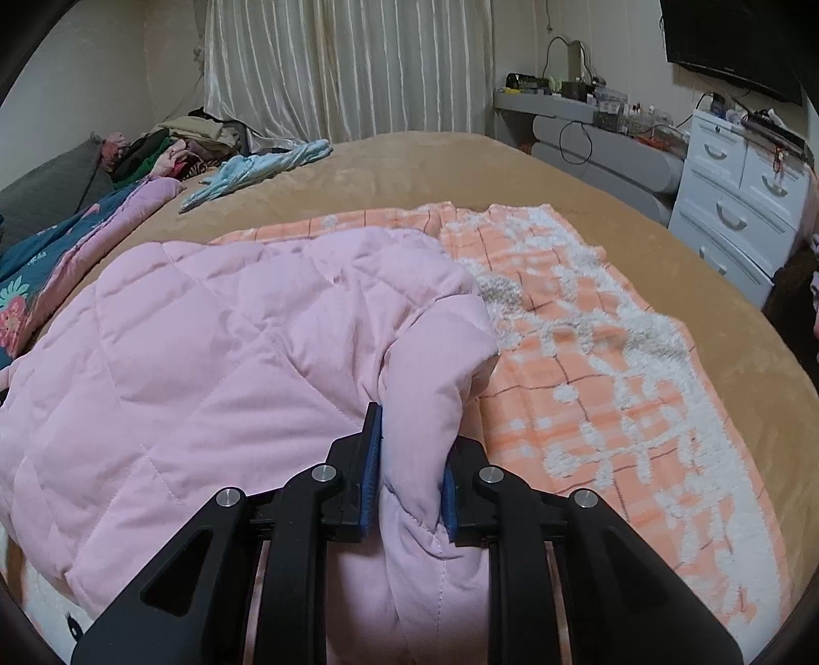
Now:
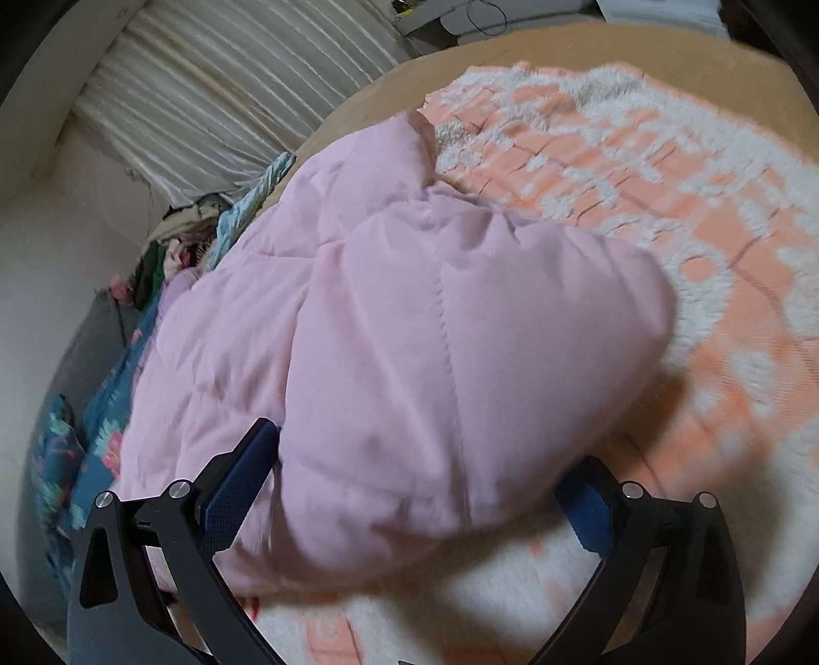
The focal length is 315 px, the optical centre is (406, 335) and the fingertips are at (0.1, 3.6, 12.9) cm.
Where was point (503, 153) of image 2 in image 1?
[541, 358]
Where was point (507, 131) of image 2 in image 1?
[556, 334]
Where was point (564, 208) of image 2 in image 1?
[564, 467]
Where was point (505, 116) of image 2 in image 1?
[564, 317]
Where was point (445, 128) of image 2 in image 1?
[504, 283]
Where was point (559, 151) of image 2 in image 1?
[589, 396]
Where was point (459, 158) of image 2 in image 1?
[498, 325]
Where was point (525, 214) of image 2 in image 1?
[531, 451]
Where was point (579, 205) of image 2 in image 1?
[578, 475]
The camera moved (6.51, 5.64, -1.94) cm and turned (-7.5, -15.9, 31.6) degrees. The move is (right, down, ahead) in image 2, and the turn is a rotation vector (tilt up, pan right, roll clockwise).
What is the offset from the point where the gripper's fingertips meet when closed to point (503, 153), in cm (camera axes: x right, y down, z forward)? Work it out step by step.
In image 1: (541, 358)
Lens distortion: large, but it mostly cancels out here
Corrected for the turn = (541, 358) rotated by (7.5, 15.9, -31.6) degrees = (638, 203)
Disparity in x = 638 - 503 = 135 px
Pixels from centre = 638 - 406 = 232 px
Depth = (focal length * move right - pixels from centre * move ahead) / disparity = (315 * 6.51 - 232 * (-1.94)) / 135 = (2050.65 - (-450.08)) / 135 = 2500.73 / 135 = 18.5 cm
Right of the camera: about 6.8 cm
Down from the camera: about -12.7 cm
From the fingertips = (right, down, depth) - fingertips = (6.8, -12.7, 18.5) - (0.1, 3.6, 12.9) = (6.7, -16.3, 5.6) cm
Between the fingers? no
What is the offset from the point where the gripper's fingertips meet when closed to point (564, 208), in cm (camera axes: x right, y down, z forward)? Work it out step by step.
In image 1: (564, 467)
Lens distortion: too large to triangulate
Depth: about 14.0 cm
Right of the camera: about 8.2 cm
Down from the camera: about -6.7 cm
From the fingertips = (right, down, depth) - fingertips = (8.2, -6.7, 14.0) - (0.1, 3.6, 12.9) = (8.1, -10.3, 1.1) cm
Between the fingers? no
